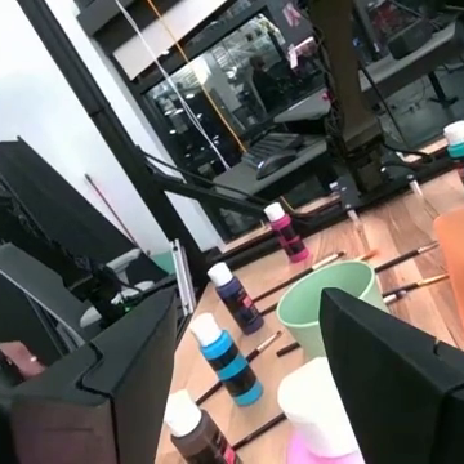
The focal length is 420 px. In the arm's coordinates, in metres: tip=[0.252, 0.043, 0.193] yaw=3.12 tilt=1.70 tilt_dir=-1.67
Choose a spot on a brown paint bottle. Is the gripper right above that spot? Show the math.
Brown paint bottle: pixel (197, 437)
Where the gripper would land: below the image
Gap right in the image ≈ -0.108 m
Gap up in the image ≈ 0.164 m
Image right, in the arm's axes = (cos(yaw), sin(yaw)) = (cos(3.12), sin(3.12)) = (-1.000, 0.022)
Image up, in the arm's axes = (-sin(yaw), cos(yaw)) = (-0.022, -1.000)
Move = gap right × image right + gap up × image up = -0.108 × (-1.000, 0.022) + 0.164 × (-0.022, -1.000) = (0.104, -0.166) m
Goal = tip + move = (0.252, 0.043) + (0.104, -0.166) = (0.356, -0.123) m
Length of the move = √(0.104² + (-0.166)²) = 0.196 m
Lined up (within 0.02 m)? 0.196 ≥ 0.02, so no
